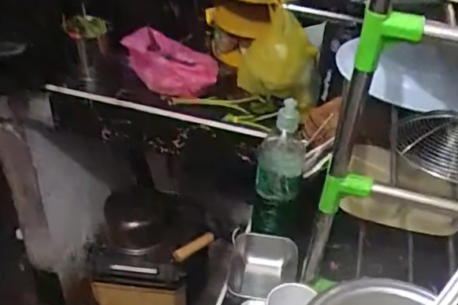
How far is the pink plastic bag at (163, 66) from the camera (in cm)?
120.7
